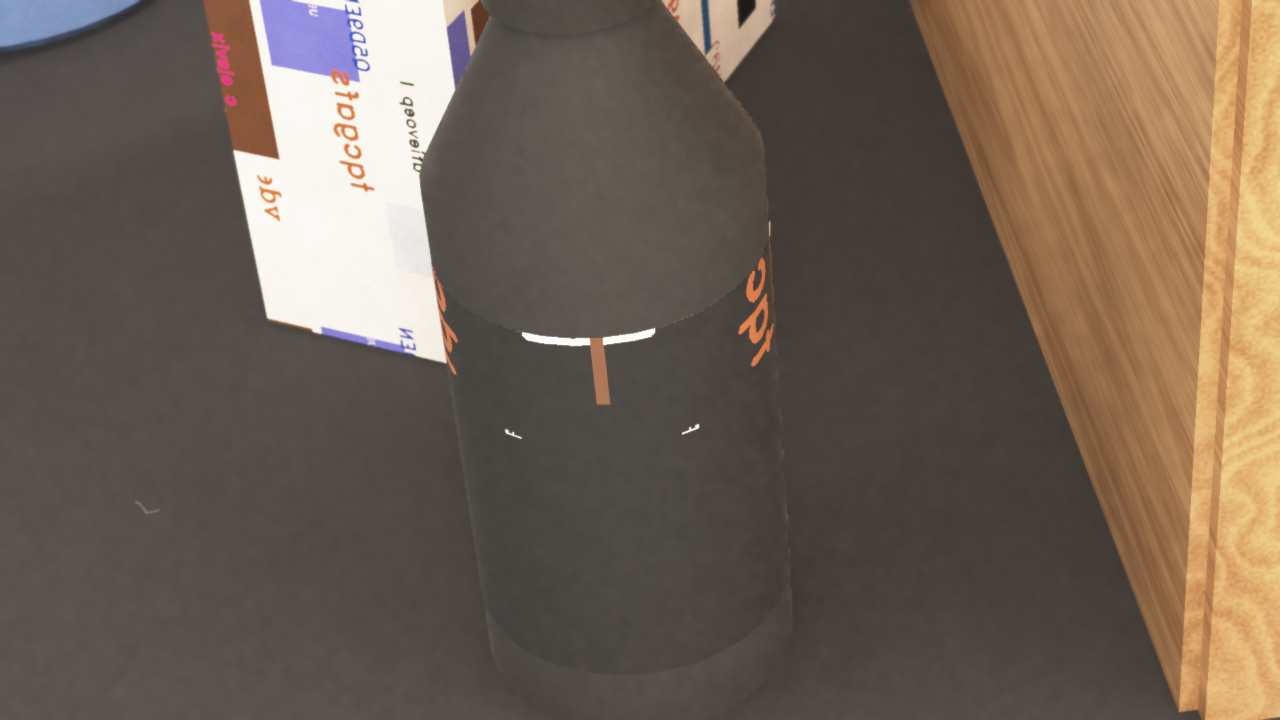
The estimated depth of the surface at (1088, 258) from the camera is 0.531 m.
Weighing the surface at (1257, 250) against the surface at (183, 155) for camera distance, the nearer is the surface at (1257, 250).
In camera coordinates, the surface at (695, 50) has a depth of 0.458 m.
The surface at (1231, 70) lies at roughly 0.421 m from the camera.
From the look of it, the surface at (771, 147) is 0.661 m from the camera.
distance from the surface at (183, 155) to the surface at (970, 527) is roughly 0.235 m
Seen from the camera, the surface at (970, 527) lies at a depth of 0.549 m.
The surface at (1231, 70) and the surface at (1088, 258) sit about 0.113 m from each other.
